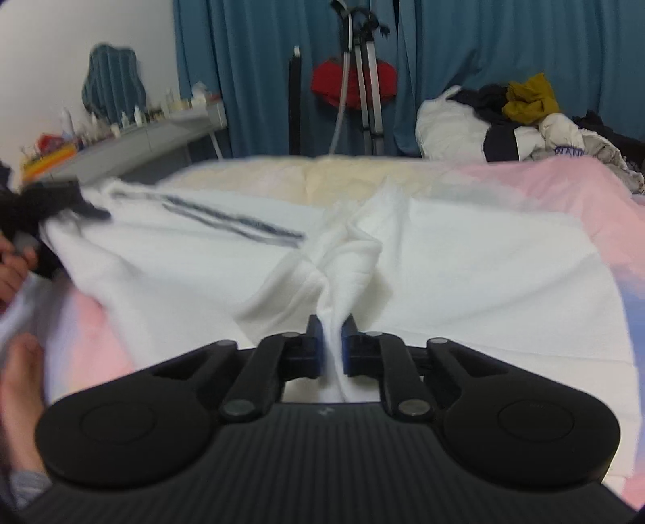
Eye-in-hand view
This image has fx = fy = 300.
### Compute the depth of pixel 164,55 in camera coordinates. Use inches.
~58.7 inches

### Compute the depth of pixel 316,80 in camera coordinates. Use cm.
~130.7 centimeters

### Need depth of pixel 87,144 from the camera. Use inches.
~43.4 inches

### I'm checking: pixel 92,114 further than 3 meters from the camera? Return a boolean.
false

